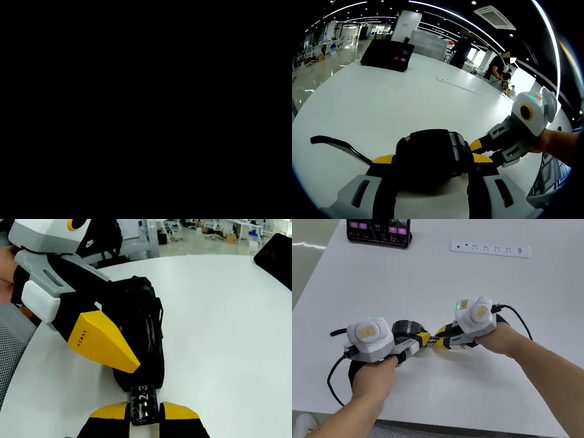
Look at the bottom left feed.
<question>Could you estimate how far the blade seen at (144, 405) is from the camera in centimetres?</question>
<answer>11.1</answer>
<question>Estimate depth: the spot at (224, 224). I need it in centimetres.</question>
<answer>309.6</answer>
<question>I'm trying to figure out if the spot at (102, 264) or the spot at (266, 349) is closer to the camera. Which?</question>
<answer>spot at (266, 349)</answer>
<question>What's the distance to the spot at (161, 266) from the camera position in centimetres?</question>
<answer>40.5</answer>
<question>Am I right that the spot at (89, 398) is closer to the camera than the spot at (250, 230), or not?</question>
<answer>Yes.</answer>
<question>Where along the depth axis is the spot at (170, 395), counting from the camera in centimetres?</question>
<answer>14.2</answer>
